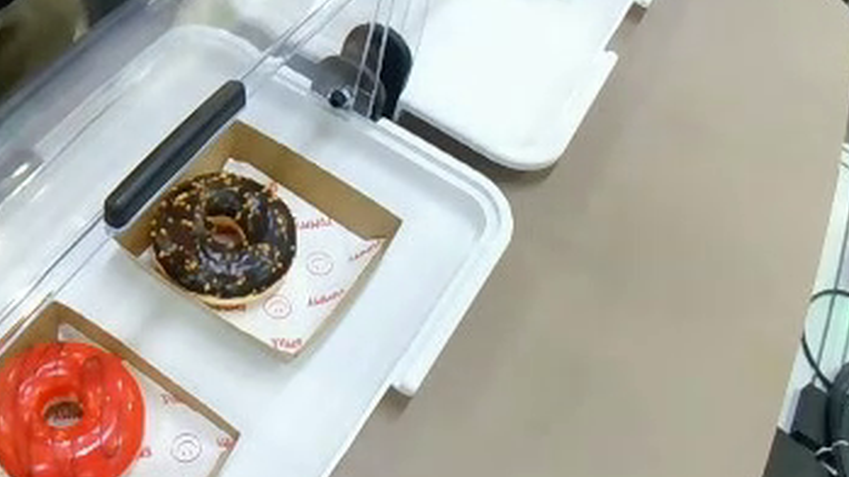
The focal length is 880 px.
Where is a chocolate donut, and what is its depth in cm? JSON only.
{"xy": [222, 232], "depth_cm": 55.2}
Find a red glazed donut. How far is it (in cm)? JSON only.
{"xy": [54, 456], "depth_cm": 45.1}
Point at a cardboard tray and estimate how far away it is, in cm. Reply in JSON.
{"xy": [341, 200], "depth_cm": 59.4}
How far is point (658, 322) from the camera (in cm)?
61.9
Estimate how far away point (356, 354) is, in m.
0.553
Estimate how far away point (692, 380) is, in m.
0.600
